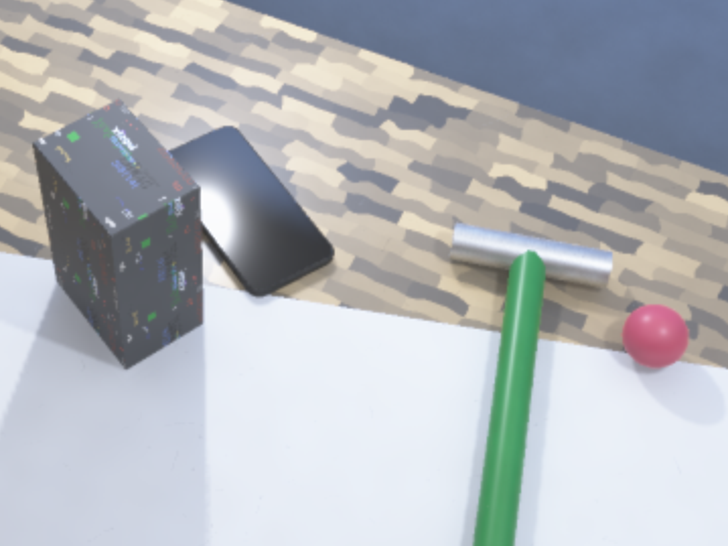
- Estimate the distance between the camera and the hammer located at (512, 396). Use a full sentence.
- The z-distance from the camera to the hammer located at (512, 396) is 0.881 meters.
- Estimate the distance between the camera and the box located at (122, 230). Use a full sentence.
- The z-distance from the camera to the box located at (122, 230) is 0.777 meters.
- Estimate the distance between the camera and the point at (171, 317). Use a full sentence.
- The z-distance from the camera to the point at (171, 317) is 0.887 meters.
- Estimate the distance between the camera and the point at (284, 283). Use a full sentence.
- The z-distance from the camera to the point at (284, 283) is 0.942 meters.
